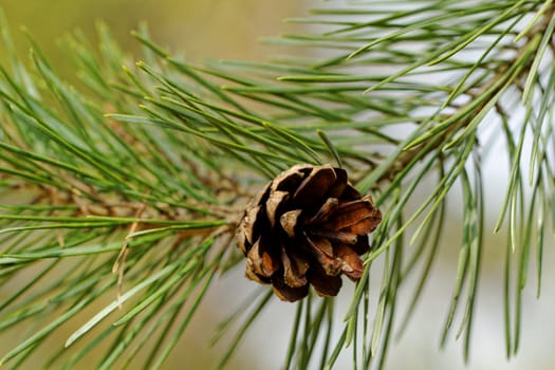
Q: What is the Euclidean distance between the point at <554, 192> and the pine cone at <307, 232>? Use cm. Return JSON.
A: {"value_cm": 9.5}
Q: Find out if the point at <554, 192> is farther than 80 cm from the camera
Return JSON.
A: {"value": false}
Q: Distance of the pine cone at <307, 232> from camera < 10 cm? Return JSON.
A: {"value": false}
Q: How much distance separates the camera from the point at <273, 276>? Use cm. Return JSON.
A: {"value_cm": 30.1}
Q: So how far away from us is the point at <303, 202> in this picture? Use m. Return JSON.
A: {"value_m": 0.304}
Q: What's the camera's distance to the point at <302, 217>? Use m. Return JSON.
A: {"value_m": 0.306}
